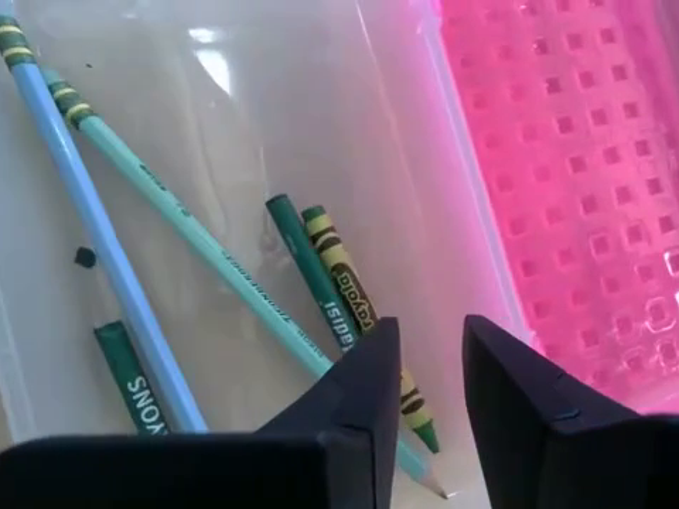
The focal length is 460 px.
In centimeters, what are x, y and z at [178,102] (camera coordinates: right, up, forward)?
(-5.5, 5.2, 16.3)

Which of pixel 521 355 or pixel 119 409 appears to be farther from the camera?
pixel 119 409

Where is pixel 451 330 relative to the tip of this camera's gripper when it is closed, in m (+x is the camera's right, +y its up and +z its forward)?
(0.021, -0.009, 0.060)

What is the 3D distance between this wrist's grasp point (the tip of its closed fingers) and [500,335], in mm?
23

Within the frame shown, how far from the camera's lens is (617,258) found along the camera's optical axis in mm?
180

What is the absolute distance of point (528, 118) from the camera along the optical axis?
0.18 metres

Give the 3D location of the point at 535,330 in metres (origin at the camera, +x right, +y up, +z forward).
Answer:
(0.077, -0.030, 0.172)

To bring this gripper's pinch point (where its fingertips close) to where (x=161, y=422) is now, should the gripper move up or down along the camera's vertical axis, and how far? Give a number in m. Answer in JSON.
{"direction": "down", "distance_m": 0.033}

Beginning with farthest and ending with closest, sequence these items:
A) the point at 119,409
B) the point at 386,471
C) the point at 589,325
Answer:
1. the point at 589,325
2. the point at 119,409
3. the point at 386,471

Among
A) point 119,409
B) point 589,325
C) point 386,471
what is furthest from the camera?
point 589,325

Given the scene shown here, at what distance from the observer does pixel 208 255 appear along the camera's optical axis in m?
0.16

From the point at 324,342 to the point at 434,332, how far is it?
4.1cm

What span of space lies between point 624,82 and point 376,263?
0.14 meters

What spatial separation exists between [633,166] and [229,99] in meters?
0.17

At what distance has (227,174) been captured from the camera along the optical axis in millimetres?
163

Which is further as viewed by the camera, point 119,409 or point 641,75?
point 641,75

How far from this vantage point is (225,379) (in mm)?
156

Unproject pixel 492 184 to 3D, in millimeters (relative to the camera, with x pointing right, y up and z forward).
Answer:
(61, 28, 176)

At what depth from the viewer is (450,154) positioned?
173 mm

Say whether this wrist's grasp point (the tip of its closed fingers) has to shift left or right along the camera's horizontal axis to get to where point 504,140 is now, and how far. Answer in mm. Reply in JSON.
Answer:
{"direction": "right", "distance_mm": 45}

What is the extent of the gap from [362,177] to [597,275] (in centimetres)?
10.4

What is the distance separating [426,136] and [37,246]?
13.6 centimetres

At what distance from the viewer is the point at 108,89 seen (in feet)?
0.53

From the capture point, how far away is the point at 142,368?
0.15 m

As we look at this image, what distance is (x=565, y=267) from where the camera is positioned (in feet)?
0.58

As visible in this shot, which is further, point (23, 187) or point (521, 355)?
point (23, 187)
